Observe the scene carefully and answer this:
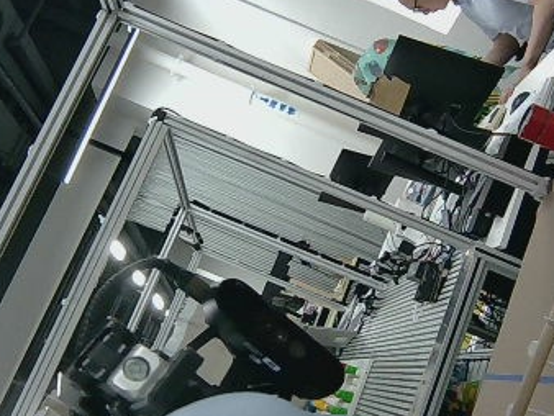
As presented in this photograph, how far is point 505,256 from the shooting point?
6.687 ft

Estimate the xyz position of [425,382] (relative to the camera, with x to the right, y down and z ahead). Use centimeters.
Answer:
(38.5, 45.3, 194.1)

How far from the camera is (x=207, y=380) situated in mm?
417

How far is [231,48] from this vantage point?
1.490 m

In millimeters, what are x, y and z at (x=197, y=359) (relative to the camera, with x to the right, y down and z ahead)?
(-37, 72, 359)

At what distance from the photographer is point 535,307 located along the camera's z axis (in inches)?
50.43

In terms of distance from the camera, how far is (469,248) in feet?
6.694

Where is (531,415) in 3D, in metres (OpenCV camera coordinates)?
(0.384, 0.313, 1.119)

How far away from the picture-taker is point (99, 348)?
339mm

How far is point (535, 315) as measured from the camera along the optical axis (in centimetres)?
126.4

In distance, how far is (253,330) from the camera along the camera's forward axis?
1.407ft

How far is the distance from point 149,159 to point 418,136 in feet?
2.895

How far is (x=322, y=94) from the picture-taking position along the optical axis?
1.488 m
